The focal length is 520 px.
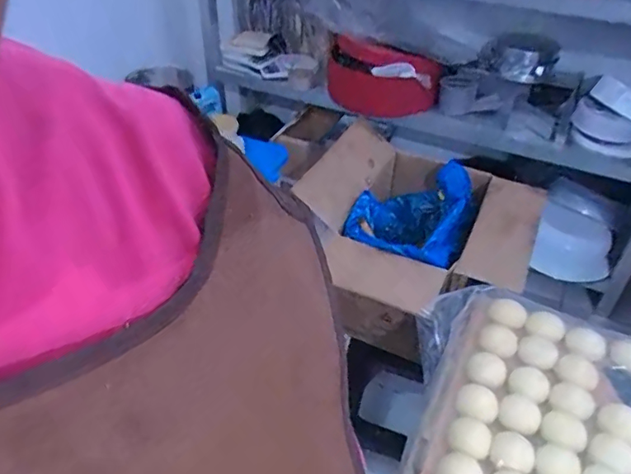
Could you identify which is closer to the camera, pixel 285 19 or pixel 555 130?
pixel 555 130

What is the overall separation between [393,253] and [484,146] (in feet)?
3.717

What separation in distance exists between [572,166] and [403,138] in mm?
693

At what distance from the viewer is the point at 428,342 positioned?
815 millimetres

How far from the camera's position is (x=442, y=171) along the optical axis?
1.074 meters

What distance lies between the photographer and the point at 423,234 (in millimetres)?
1138

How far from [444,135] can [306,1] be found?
708 mm

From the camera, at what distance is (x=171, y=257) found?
0.197 metres

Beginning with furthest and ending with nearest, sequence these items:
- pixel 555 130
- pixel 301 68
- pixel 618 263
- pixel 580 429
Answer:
pixel 301 68 → pixel 618 263 → pixel 555 130 → pixel 580 429

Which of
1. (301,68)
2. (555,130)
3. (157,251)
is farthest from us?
(301,68)

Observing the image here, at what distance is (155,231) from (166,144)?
0.036 metres

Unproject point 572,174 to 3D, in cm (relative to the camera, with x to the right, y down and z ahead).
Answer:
(85.2, -20.7, 174.2)

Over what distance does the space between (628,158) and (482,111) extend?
19.91 inches

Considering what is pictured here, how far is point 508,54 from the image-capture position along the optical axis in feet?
5.571

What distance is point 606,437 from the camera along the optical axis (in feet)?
2.033

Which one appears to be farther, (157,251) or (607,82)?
(607,82)

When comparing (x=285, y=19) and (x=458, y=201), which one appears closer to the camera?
(x=458, y=201)

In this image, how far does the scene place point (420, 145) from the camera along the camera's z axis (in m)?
2.127

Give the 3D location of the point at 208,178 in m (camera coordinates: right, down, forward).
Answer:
(-0.044, -0.024, 0.213)

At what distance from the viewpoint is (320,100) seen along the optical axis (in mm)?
1938

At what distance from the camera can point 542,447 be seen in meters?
0.615

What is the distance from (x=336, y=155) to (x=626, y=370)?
2.232 ft

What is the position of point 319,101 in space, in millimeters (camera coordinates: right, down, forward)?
(15, -504, 1945)
